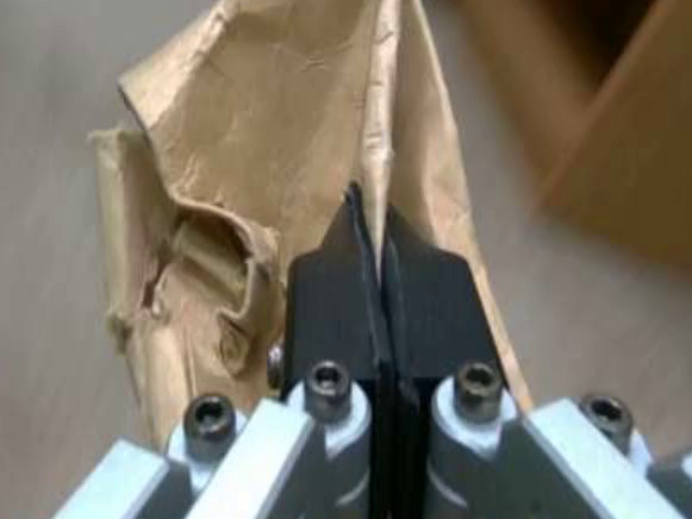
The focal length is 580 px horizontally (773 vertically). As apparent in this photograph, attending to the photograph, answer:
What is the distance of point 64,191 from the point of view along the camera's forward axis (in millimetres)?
322

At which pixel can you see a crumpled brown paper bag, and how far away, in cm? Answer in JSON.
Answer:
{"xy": [278, 148], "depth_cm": 15.9}

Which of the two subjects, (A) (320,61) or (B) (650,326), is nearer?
(A) (320,61)

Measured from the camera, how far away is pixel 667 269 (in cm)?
64.6

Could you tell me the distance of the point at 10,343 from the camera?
10.29 inches

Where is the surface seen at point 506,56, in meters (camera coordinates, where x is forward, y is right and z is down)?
(0.725, 0.198, -0.189)

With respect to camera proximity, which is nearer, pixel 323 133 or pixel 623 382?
pixel 323 133

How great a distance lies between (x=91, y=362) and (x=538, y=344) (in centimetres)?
31.3

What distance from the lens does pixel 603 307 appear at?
20.47 inches

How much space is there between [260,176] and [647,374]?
17.04 inches

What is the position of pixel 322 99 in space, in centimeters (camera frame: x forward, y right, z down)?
(15.9, -0.7, -3.3)

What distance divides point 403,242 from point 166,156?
0.222 feet

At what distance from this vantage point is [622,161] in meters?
0.580

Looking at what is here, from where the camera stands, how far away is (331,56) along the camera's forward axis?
0.158m

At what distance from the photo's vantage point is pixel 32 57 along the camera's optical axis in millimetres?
371

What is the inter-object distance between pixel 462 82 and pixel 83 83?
0.439m

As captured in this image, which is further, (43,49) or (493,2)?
(493,2)

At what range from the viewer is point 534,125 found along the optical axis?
65.3cm
